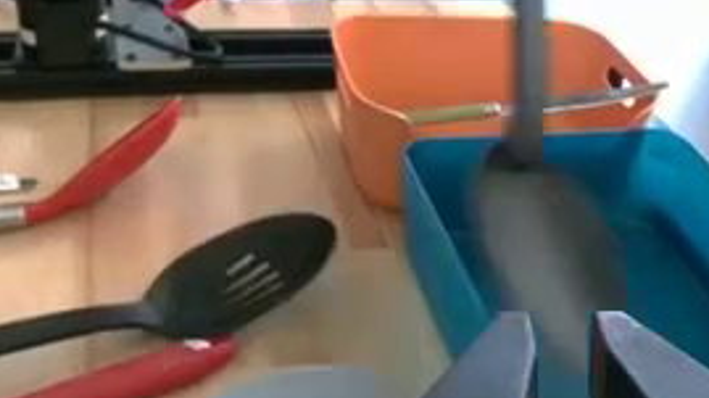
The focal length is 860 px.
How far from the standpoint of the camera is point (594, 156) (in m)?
0.525

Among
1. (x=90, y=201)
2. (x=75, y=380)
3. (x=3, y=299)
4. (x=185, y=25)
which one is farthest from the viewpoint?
(x=185, y=25)

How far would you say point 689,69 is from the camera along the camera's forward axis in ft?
9.470

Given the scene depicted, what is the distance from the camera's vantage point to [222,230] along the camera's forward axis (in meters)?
0.524

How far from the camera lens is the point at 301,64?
681 millimetres

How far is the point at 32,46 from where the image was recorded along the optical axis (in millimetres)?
632

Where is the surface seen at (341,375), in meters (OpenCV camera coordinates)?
(-0.004, 0.081, 0.400)

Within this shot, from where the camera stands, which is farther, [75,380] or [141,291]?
[141,291]

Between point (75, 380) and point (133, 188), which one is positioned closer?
point (75, 380)

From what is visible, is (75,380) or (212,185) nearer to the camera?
(75,380)

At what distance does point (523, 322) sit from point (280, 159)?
501 millimetres

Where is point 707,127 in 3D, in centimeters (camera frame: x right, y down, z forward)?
(109.5, -22.3, 253.1)

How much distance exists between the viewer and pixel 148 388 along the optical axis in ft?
1.327

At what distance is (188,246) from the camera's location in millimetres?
506

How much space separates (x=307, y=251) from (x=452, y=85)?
23.4 centimetres

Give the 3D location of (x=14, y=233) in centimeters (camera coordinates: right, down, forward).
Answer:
(-18.5, 1.9, 51.1)

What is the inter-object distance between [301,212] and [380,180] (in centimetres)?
5.3

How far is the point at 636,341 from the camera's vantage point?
0.092 meters

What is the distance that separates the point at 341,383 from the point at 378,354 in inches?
1.88

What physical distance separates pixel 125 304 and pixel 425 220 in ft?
0.508

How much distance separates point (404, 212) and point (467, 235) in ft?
0.153

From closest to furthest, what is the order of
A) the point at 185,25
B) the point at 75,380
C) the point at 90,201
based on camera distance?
1. the point at 75,380
2. the point at 90,201
3. the point at 185,25

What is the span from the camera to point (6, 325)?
421 millimetres
